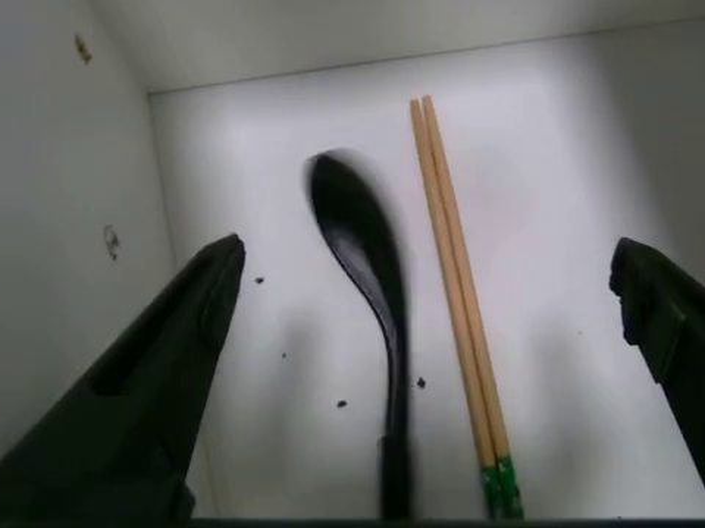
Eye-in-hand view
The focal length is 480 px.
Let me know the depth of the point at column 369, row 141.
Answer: It's 8.4 in away.
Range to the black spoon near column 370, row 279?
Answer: Around 7.8 in.
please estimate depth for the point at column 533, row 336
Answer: Close to 7.6 in.
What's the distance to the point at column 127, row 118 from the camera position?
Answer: Maybe 7.2 in.
